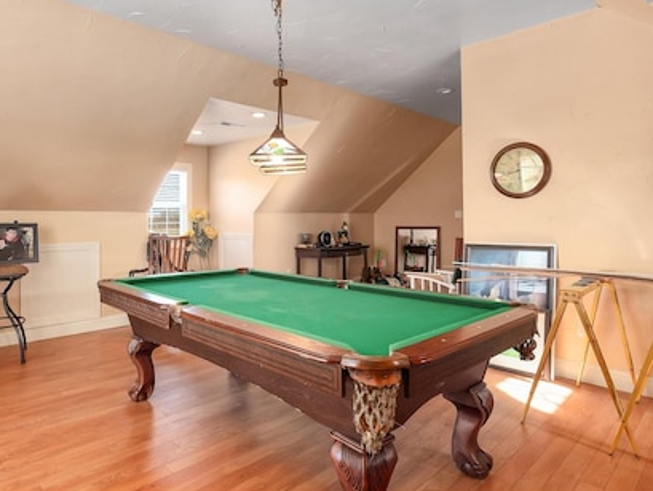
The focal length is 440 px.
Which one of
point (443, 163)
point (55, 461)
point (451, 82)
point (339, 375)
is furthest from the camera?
point (443, 163)

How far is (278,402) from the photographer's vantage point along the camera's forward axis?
3.00 metres

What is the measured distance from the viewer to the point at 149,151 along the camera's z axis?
14.2ft

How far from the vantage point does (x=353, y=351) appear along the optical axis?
59.8 inches

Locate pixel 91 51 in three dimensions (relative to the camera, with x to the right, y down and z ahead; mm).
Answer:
(-1749, -1438, 3091)

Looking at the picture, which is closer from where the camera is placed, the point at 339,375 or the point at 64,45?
the point at 339,375

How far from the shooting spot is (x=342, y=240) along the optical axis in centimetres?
729

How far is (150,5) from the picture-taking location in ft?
9.31

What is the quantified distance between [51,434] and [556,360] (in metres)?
3.59

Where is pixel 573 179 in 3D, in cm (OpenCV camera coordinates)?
(179, -48, 359)

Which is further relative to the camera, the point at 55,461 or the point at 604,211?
the point at 604,211

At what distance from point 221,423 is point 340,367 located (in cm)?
152

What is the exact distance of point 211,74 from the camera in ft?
12.6

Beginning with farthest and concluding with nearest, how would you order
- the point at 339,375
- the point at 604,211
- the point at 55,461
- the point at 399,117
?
1. the point at 399,117
2. the point at 604,211
3. the point at 55,461
4. the point at 339,375

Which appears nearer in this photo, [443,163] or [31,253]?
[31,253]

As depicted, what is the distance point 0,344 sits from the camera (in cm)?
385

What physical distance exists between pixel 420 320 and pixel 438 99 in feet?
13.3

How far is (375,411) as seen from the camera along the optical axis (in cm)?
143

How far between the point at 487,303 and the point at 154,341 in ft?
6.51

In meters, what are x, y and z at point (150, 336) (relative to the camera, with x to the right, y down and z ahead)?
(-1.14, 0.59, 2.73)

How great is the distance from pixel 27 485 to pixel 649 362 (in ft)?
9.99

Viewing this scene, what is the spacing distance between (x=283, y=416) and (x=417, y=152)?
5.21 meters

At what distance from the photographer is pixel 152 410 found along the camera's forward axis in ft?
8.97
